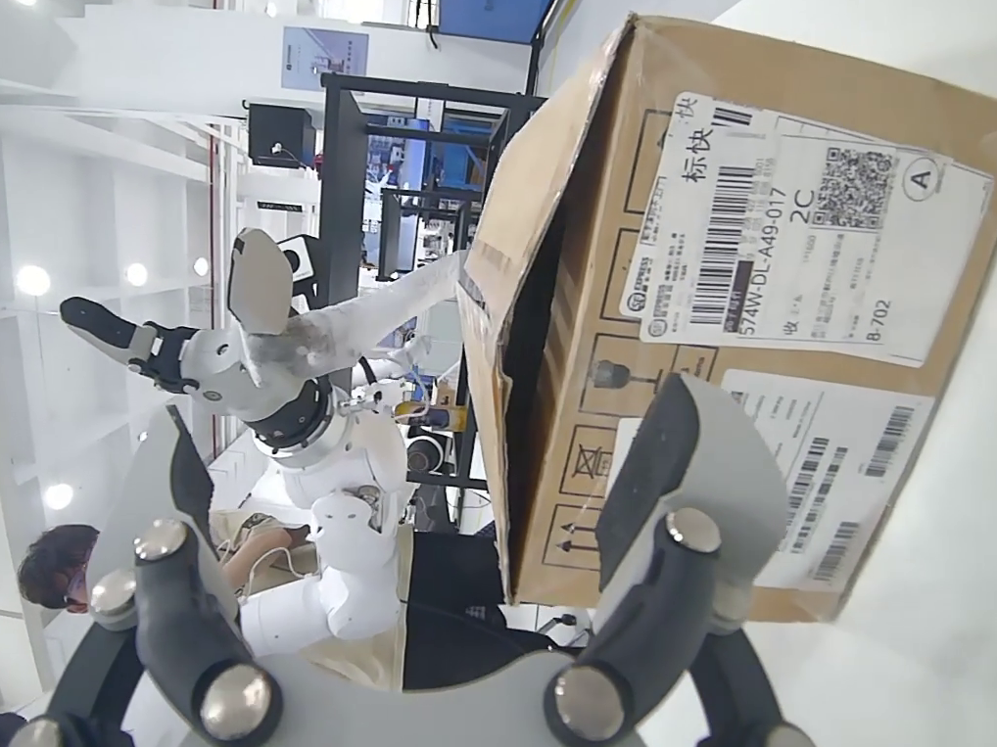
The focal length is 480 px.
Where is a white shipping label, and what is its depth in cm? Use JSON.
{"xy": [814, 222], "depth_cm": 16.5}
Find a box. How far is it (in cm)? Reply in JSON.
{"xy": [587, 273], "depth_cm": 17.4}
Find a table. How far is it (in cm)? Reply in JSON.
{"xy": [949, 676], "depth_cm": 17.0}
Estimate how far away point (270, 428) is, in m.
0.335
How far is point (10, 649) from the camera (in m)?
3.274
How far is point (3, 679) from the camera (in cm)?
329.7
